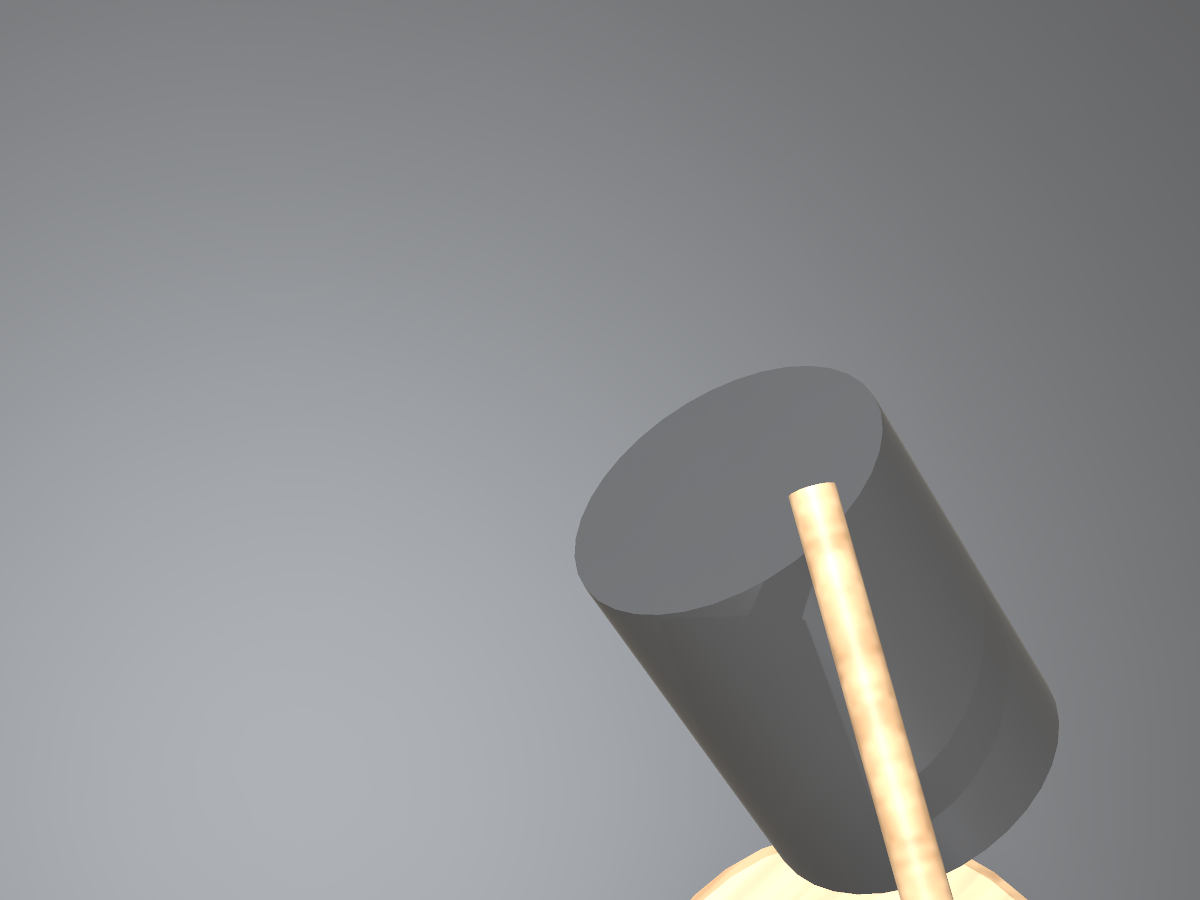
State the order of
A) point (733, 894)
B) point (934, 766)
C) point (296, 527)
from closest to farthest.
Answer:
1. point (934, 766)
2. point (733, 894)
3. point (296, 527)

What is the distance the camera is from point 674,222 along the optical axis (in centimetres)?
77.8

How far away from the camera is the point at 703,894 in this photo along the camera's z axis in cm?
69.9

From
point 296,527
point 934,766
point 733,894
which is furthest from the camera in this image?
point 296,527

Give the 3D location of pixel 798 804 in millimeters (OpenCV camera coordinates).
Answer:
(44, 79, 545)

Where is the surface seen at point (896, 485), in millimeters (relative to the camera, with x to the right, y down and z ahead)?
(63, 7, 519)

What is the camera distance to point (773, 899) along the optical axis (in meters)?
0.697

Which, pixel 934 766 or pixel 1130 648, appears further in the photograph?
pixel 1130 648

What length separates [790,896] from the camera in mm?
697

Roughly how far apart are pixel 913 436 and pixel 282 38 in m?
0.244

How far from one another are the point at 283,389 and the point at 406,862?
6.02 inches

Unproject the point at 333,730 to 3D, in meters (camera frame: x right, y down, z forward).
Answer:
(-0.079, 0.083, 0.730)

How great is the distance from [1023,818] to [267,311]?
0.916ft

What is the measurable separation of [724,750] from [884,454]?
0.255ft

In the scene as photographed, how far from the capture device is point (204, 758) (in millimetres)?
728

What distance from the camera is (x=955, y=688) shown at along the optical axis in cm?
53.4

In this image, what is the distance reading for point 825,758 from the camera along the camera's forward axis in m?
0.532

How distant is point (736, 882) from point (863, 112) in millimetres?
253

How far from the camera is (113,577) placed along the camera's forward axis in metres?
0.747

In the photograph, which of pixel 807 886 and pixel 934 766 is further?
pixel 807 886

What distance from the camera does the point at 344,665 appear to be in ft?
2.415

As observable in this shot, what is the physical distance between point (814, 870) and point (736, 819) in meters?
0.154
